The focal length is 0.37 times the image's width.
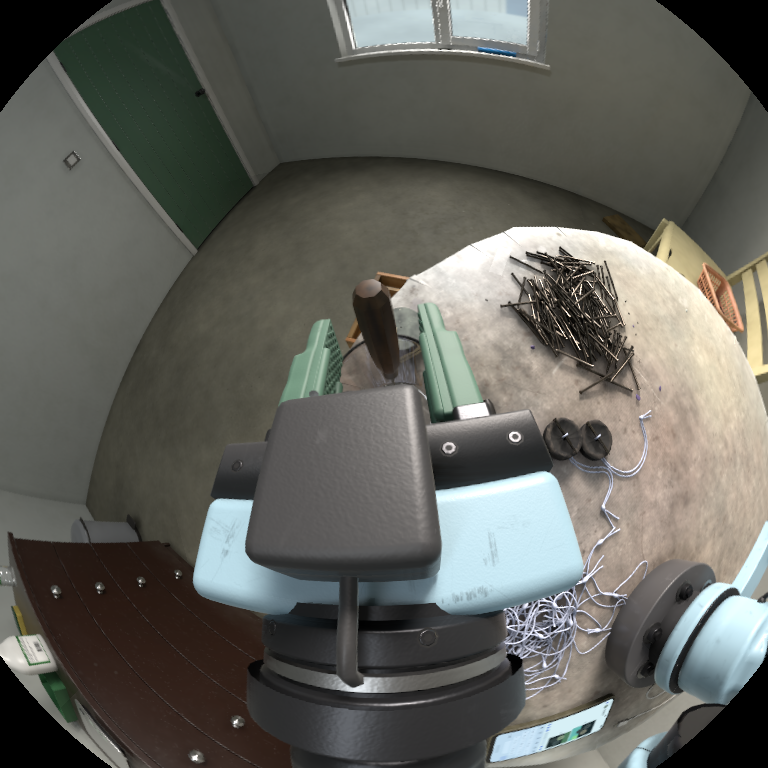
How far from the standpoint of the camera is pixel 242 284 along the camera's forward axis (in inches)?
54.08

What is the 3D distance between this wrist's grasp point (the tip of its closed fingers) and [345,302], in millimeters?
1122

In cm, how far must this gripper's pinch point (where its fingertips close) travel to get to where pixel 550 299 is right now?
25.2

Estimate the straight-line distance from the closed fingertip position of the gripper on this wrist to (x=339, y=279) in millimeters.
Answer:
1224

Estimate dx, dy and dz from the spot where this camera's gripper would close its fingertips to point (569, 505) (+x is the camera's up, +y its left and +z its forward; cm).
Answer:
(-14.5, -18.1, 5.8)

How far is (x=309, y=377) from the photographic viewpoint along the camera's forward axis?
0.375 ft

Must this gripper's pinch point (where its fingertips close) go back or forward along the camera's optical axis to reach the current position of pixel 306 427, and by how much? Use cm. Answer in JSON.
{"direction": "back", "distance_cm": 10.3}

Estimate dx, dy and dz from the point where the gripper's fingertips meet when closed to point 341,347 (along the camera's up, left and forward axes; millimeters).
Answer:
(119, 169, 980)

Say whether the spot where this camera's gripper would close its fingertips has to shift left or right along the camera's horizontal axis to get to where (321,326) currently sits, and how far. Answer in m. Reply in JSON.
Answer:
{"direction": "left", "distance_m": 0.029}

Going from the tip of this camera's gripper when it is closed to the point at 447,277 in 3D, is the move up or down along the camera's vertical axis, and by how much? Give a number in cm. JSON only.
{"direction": "up", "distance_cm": 9.9}

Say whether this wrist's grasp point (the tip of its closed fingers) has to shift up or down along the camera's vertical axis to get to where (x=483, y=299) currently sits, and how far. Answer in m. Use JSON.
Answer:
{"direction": "up", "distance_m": 0.068}

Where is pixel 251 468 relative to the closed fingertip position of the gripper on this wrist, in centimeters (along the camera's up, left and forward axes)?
(-5.3, 3.5, -8.2)

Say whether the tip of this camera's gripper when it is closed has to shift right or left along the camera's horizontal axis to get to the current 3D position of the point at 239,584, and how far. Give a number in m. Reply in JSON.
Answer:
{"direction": "left", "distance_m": 0.030}

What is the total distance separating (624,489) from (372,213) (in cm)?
166.5

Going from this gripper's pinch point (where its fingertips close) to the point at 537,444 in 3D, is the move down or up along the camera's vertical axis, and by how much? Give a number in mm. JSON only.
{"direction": "down", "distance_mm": 44}

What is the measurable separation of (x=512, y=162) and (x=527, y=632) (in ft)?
7.408

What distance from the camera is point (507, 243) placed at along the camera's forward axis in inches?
12.92

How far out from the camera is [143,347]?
1.373 meters

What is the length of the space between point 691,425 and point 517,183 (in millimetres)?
1918

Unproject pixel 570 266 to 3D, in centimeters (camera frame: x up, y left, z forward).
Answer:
(15.4, -24.4, 29.3)
